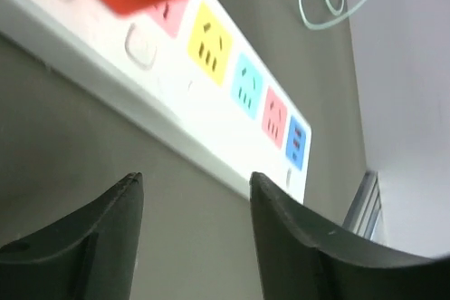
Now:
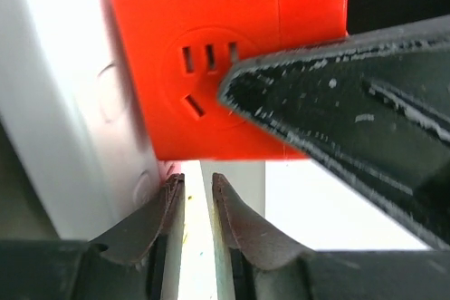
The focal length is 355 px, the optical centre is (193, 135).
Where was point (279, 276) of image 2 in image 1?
on the gripper
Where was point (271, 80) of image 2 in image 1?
moved
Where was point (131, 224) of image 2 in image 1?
on the gripper
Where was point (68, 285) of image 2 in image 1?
on the gripper
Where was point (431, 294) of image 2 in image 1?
on the gripper
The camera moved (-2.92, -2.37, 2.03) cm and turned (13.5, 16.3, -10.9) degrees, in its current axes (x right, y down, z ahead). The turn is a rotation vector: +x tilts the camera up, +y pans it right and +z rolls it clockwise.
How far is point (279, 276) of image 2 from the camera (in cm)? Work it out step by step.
In image 1: it moves with the camera, so can't triangulate
Estimated depth ≈ 3.8 cm
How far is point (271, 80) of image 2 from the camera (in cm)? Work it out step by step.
In image 1: it moved, so can't triangulate
Estimated depth ≈ 8.9 cm
